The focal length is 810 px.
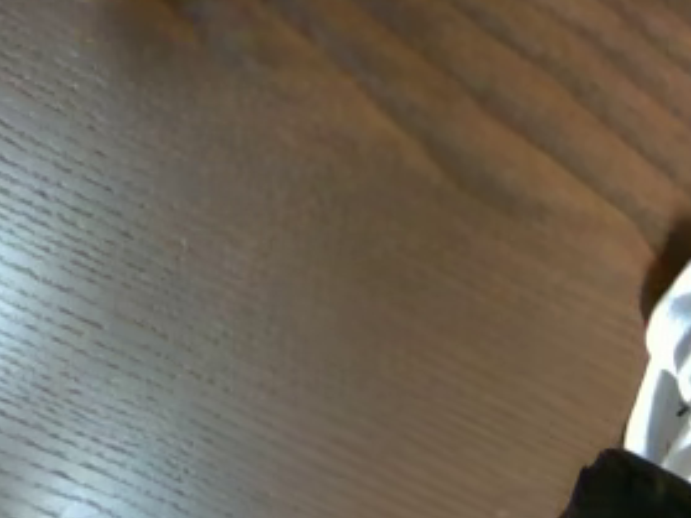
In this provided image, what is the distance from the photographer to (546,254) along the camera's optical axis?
0.786 feet

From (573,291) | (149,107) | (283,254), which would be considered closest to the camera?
(149,107)

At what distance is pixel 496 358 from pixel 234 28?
12.1cm

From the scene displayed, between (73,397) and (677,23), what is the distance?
0.632ft

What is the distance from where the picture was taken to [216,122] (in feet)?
0.678

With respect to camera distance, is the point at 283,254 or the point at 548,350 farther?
the point at 548,350

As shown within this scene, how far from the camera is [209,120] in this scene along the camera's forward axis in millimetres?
206

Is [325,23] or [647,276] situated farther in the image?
[647,276]

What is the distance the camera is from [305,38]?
0.672 feet

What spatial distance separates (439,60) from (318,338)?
83 millimetres

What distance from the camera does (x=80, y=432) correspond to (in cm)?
22.7

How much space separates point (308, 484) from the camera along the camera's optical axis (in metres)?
0.248

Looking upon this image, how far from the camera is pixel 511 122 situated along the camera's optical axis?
22.4cm

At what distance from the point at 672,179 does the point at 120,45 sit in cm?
15.5

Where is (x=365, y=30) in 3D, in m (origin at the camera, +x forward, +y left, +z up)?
(0.208, -0.005, 0.058)

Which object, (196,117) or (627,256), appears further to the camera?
(627,256)

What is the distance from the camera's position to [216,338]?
8.91 inches

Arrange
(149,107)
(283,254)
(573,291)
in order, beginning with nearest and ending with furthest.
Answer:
(149,107)
(283,254)
(573,291)

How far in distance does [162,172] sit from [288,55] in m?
0.045

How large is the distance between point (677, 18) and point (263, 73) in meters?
0.109

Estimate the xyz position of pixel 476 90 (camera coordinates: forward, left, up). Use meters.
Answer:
(0.219, -0.033, 0.045)

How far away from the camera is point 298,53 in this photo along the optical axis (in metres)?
0.206

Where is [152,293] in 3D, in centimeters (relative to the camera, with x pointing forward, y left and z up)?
(21.8, 5.4, -1.0)
